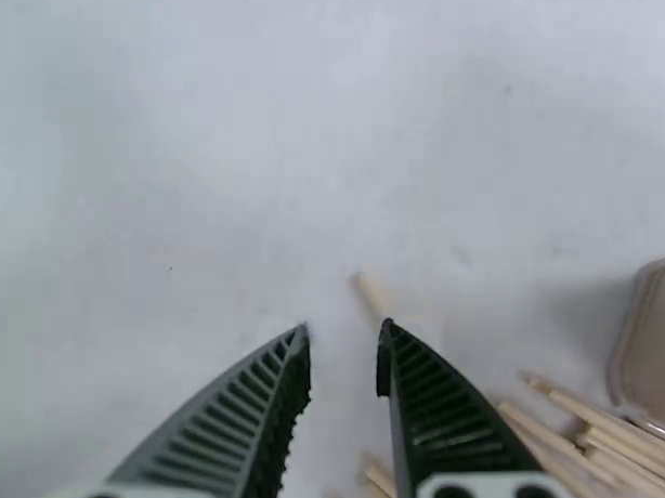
From the lens, the point at (473, 422) is about 9.1 centimetres away.
The point at (490, 164) is at a depth of 21.4 centimetres.
From the viewpoint of this photo, the point at (170, 293) is 19.7 centimetres away.
Of the point at (391, 469) and the point at (316, 82), the one sitting further away is the point at (316, 82).
Looking through the camera, the point at (152, 243) is about 20.3 centimetres away.
The point at (424, 235) is at a depth of 20.5 centimetres.
The segment joining the point at (316, 82) and the point at (473, 422) has a length of 17.4 centimetres.
The point at (490, 164) and the point at (152, 243) are 14.8 centimetres apart.
